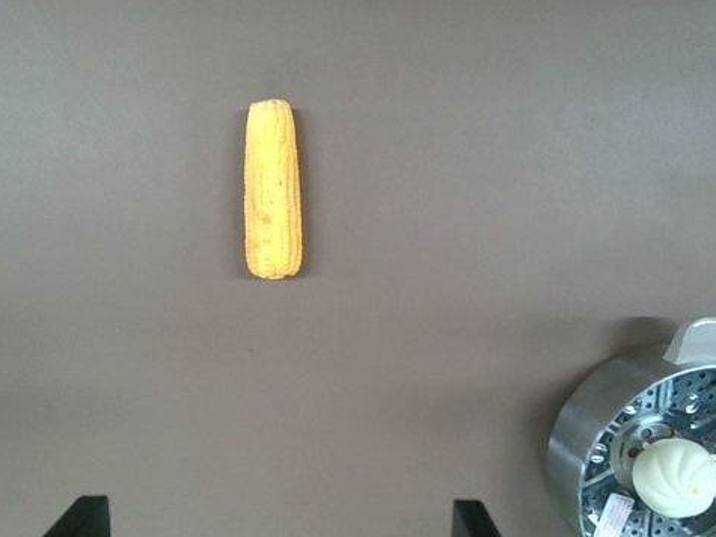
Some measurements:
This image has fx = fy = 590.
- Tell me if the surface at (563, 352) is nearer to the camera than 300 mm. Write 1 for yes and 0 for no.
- 0
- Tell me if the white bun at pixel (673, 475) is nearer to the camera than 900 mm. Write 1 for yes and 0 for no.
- 1
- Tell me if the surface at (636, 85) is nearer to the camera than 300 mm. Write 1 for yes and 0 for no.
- 0
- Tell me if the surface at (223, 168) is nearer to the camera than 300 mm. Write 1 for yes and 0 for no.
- 0
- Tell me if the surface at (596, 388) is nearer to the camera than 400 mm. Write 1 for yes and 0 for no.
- 0
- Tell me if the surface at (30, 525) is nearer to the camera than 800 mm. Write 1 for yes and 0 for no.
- 1
